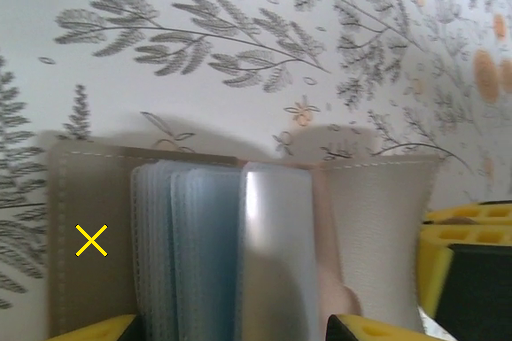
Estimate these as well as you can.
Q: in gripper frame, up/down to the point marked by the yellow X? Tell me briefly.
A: Offset is 0.8 inches up.
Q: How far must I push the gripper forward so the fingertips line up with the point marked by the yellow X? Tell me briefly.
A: 0.5 inches forward.
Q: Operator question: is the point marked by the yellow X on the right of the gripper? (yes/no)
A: no
